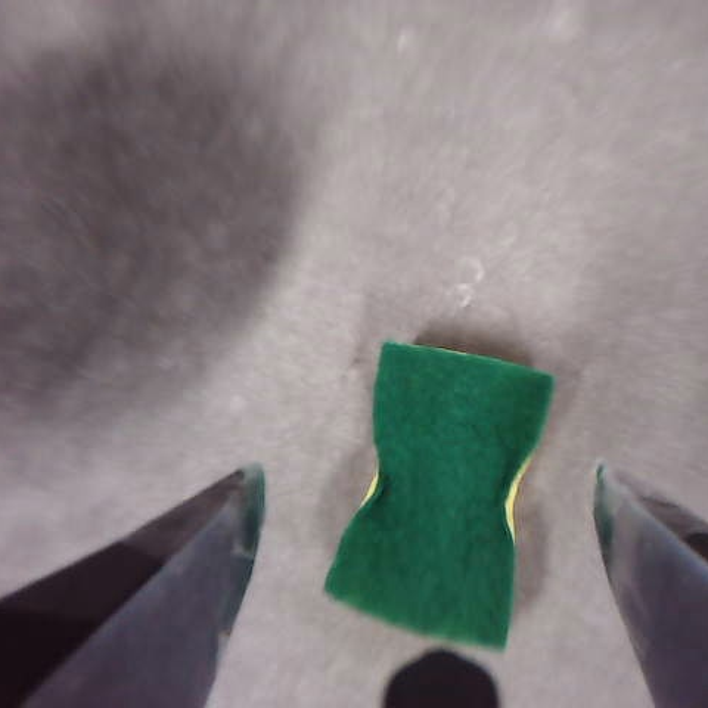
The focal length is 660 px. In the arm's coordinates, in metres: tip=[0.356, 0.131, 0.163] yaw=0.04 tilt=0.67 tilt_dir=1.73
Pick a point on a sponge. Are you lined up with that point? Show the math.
Sponge: at (424, 561)
Going straight down, the gripper lands at: (455, 513)
Error right in the picture ≈ -0.012 m
Error up in the picture ≈ -0.017 m
Picture right, in the arm's axes = (cos(yaw), sin(yaw)) = (cos(0.04), sin(0.04)) = (0.999, 0.040)
Picture up, in the arm's axes = (-sin(yaw), cos(yaw)) = (-0.040, 0.999)
Move = error right * picture right + error up * picture up = -0.012 * (0.999, 0.040) + (-0.017) * (-0.040, 0.999) = (-0.011, -0.017) m
New position = tip + move = (0.356, 0.131) + (-0.011, -0.017) = (0.345, 0.114) m
Length of the move = sqrt((-0.011)^2 + (-0.017)^2) = 0.02025 m
Lined up (within 0.02 m)? 0.02025 >= 0.02, so no
